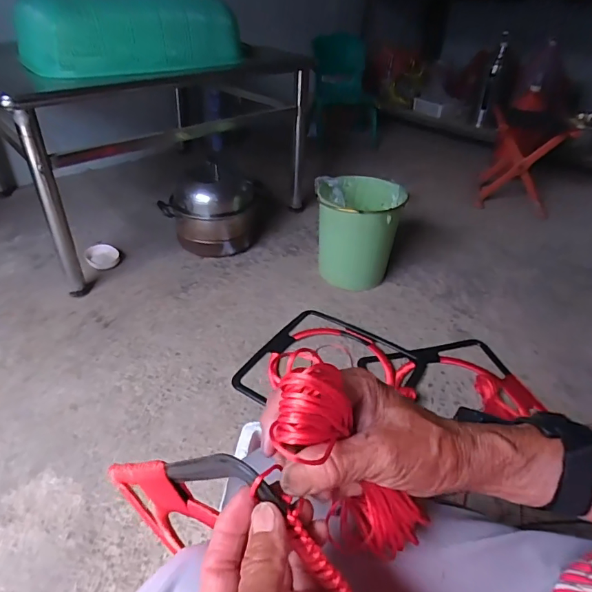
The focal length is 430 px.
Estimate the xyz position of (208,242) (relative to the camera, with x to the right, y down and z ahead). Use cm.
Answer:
(-27.8, -17.0, 131.6)

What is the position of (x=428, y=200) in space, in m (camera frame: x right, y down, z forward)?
(0.501, -0.368, 1.654)

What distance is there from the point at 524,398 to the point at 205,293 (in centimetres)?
80.8

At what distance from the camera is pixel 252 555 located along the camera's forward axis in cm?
21.8

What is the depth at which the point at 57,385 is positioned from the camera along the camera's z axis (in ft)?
3.02

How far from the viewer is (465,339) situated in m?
1.11

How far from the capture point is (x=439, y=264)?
4.485 feet

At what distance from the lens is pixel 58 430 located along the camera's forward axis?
0.84m

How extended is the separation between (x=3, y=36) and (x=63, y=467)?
1734 millimetres

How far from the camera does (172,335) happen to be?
3.540 feet

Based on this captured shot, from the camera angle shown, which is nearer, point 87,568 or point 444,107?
point 87,568

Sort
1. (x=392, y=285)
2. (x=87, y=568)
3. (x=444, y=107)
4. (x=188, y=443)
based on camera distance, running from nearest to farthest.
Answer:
(x=87, y=568) → (x=188, y=443) → (x=392, y=285) → (x=444, y=107)

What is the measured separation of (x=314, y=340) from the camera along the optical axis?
1076mm

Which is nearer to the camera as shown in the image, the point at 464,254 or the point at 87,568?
the point at 87,568

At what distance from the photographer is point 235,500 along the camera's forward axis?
0.25 metres

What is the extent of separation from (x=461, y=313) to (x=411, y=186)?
721 millimetres

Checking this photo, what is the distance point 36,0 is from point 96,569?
129.3cm

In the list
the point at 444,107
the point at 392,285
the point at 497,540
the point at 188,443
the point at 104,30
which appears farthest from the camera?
the point at 444,107

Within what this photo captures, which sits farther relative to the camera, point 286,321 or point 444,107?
point 444,107

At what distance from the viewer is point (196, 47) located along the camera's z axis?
1155 mm

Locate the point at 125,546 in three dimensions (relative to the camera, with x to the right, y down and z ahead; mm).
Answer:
(-272, 396, 683)

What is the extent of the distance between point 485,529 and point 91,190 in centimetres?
170.1

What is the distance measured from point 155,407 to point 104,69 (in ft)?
2.77
